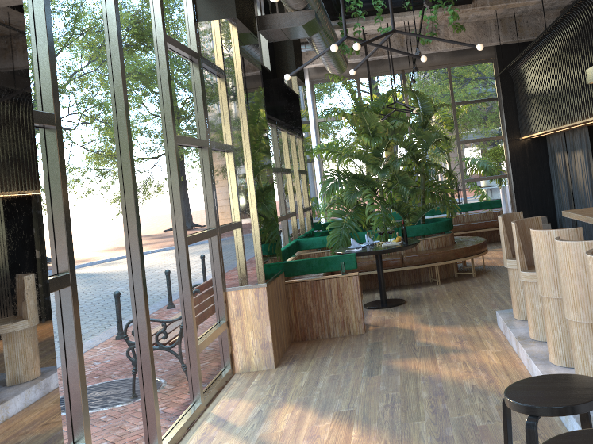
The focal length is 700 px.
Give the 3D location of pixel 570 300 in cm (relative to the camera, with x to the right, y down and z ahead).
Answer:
(164, 48, 414)

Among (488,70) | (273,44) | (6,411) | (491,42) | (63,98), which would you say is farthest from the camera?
(488,70)

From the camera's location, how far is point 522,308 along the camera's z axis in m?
6.45

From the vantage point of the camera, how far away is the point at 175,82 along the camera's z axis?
6004 millimetres

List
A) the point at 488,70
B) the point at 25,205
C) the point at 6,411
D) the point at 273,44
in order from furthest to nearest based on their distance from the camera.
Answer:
the point at 488,70 > the point at 273,44 > the point at 25,205 > the point at 6,411

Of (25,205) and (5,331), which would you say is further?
(25,205)

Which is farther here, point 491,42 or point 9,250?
point 491,42

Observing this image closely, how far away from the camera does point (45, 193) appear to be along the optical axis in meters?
3.73

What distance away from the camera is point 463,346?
255 inches

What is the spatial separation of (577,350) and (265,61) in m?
6.84

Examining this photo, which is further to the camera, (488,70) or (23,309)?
(488,70)

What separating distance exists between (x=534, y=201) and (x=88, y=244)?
11.6 meters

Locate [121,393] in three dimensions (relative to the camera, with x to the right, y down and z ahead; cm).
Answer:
(-101, 99, 445)

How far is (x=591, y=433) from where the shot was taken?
7.73ft

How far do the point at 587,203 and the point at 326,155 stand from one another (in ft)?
14.5

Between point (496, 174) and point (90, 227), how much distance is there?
11450 millimetres

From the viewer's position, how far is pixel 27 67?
8.93 feet

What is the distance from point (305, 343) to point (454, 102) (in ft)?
27.2

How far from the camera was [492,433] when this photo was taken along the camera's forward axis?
4.36 metres

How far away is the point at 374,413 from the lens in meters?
5.07

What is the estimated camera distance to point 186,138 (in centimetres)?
597

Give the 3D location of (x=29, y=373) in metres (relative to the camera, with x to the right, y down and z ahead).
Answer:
(-0.89, 0.50, 2.61)

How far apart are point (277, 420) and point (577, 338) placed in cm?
222
